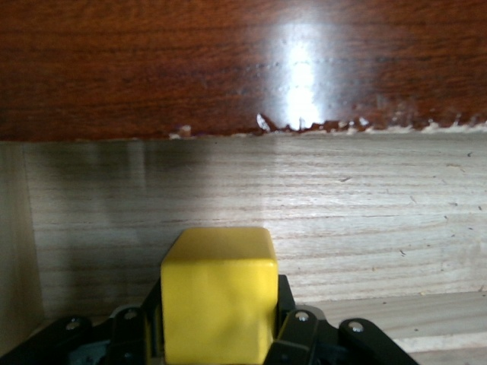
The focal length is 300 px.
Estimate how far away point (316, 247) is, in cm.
18.0
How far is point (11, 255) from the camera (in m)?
0.14
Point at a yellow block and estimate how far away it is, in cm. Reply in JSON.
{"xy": [218, 271], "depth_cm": 12.5}
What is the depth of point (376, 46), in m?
0.08
